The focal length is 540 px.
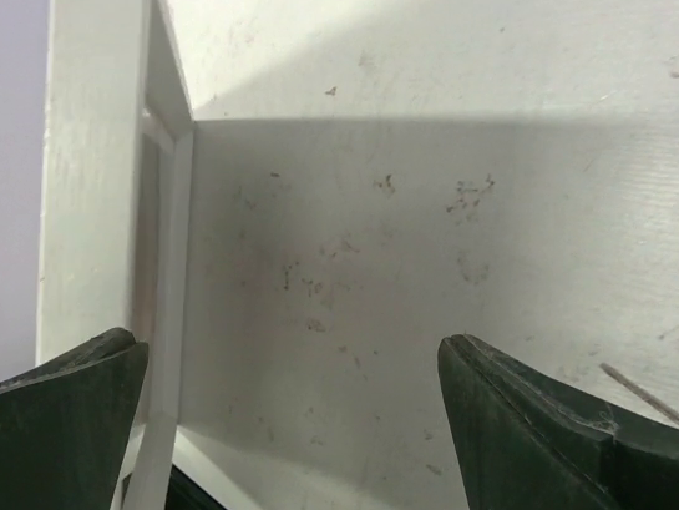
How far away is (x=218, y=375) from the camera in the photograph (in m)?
0.553

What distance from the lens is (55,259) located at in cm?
15.3

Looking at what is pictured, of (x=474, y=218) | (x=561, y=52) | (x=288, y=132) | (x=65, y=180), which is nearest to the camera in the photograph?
(x=65, y=180)

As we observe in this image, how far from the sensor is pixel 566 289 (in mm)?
327

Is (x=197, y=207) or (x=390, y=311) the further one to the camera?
(x=197, y=207)

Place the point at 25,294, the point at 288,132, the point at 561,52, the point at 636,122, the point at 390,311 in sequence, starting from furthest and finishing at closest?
the point at 25,294 > the point at 288,132 > the point at 390,311 > the point at 561,52 > the point at 636,122

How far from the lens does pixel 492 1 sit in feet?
1.162

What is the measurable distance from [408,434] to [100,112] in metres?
0.324

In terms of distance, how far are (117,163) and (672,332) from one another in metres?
0.283

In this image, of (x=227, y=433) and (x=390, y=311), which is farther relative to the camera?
(x=227, y=433)

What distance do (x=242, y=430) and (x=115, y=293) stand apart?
408 mm

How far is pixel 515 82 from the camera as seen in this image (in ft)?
1.135

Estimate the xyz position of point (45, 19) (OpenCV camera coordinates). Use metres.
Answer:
(-0.393, -0.315, 0.698)

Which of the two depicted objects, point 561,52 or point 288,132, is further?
point 288,132

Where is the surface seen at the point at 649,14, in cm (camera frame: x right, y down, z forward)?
(16.3, -12.6, 29.8)

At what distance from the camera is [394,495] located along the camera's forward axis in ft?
1.342

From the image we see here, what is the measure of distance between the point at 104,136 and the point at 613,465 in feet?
0.488

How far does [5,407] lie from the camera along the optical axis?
84mm

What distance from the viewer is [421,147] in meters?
0.390

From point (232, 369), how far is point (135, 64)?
420mm

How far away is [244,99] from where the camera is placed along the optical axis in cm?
51.6

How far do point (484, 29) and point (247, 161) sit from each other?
246mm

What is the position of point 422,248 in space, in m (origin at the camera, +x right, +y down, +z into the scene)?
(0.058, -0.004, 0.391)
